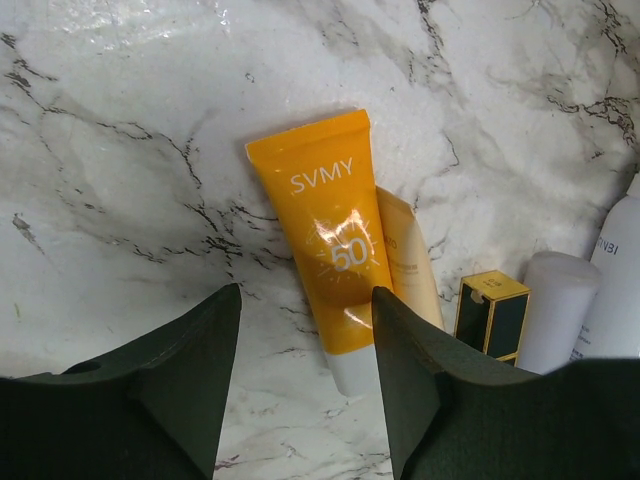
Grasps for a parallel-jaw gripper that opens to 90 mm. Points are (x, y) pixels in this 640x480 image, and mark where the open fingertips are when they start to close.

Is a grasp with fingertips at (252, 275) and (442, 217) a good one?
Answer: Yes

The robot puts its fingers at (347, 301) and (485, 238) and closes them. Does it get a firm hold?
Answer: No

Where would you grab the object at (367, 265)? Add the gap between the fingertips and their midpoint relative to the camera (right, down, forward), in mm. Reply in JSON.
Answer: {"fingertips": [[274, 294], [432, 225]], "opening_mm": 73, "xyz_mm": [14, 6, 162]}

